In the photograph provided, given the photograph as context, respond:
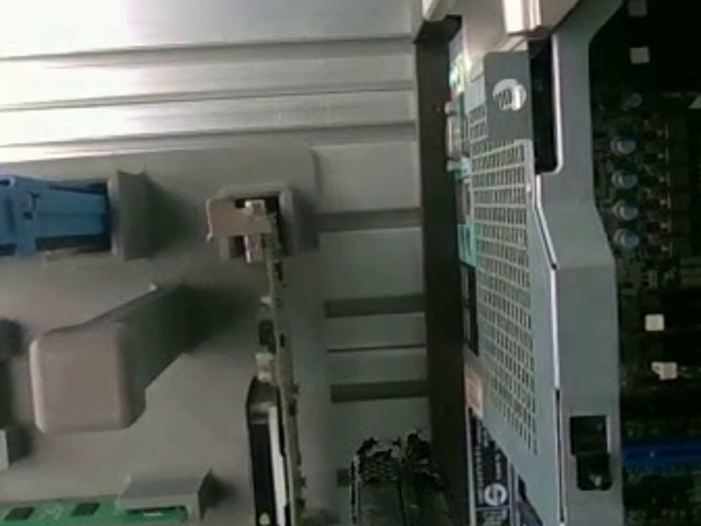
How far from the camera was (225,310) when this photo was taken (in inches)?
14.80

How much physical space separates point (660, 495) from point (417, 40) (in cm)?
23.1

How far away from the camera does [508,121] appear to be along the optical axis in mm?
223

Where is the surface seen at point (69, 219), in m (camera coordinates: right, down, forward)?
(-0.100, -0.016, 0.291)

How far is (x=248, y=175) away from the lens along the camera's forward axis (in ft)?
1.22

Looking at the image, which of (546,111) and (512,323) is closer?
(546,111)

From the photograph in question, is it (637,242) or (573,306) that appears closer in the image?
(573,306)

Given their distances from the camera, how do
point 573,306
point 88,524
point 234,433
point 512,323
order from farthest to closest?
point 234,433 > point 88,524 > point 512,323 > point 573,306

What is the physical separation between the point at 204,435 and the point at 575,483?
8.18 inches

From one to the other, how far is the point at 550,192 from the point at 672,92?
16.8 centimetres

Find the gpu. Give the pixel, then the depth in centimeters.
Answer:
(281, 423), 30.4 centimeters

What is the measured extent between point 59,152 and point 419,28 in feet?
0.56

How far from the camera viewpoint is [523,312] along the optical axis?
9.76 inches

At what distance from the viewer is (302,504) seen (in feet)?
1.06

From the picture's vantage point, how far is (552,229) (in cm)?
21.8

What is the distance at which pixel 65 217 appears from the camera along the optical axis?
28.5cm

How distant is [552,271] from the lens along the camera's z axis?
211 millimetres

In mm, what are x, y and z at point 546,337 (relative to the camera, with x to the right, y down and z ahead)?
(53, 20, 222)
